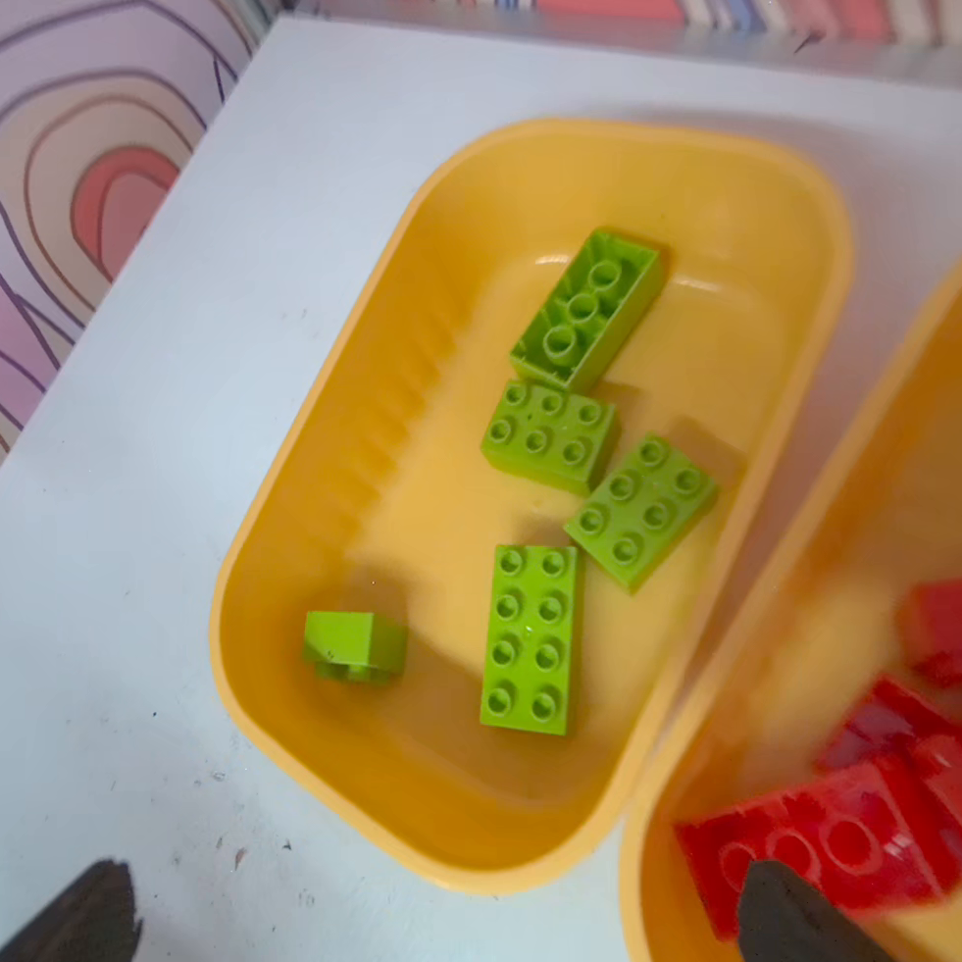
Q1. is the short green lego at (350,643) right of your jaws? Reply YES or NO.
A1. NO

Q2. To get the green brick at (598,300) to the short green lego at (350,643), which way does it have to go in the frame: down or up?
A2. down

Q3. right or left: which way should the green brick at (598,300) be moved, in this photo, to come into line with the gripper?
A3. left

